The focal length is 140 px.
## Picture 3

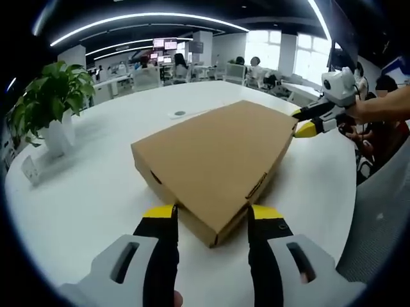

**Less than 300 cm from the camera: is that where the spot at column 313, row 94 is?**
Yes

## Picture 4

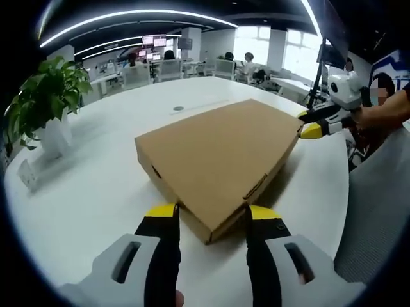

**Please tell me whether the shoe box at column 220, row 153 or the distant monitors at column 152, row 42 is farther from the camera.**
distant monitors

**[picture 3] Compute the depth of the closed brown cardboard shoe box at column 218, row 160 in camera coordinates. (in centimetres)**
14.6

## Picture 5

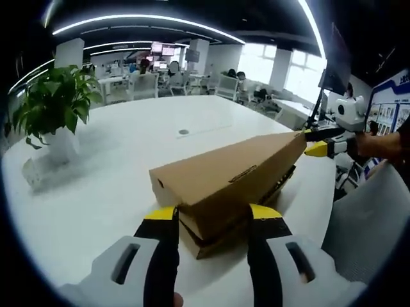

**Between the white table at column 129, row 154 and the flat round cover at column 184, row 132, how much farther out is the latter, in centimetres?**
16.3

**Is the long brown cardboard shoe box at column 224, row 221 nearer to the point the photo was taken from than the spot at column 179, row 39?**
Yes

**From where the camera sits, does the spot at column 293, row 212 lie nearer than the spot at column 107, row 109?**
Yes

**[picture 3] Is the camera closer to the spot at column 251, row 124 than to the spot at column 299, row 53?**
Yes

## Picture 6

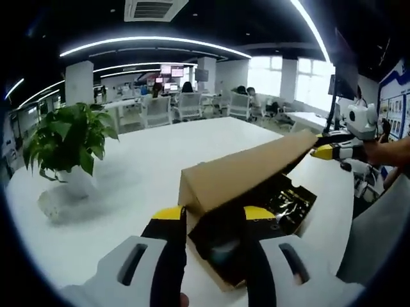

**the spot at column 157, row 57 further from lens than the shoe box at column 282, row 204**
Yes

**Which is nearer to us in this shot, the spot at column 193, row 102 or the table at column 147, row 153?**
table at column 147, row 153

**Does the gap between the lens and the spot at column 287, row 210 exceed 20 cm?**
Yes

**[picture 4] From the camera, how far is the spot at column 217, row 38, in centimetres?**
500.4

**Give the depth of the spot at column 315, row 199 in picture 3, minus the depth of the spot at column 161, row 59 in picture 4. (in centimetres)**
-251.5

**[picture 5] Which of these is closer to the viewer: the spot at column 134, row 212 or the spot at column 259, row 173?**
spot at column 259, row 173

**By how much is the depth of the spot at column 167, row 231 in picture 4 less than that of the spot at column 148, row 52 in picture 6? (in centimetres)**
404.6

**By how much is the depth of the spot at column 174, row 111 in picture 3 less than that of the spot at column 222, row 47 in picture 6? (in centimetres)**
371.2

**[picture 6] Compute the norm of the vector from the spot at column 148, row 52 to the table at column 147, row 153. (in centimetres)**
580.7

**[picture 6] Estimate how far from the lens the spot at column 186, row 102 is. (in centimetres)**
268.2

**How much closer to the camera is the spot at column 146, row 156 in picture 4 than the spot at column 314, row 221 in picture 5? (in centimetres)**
10.1

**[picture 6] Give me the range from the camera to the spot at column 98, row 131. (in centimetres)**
32.3

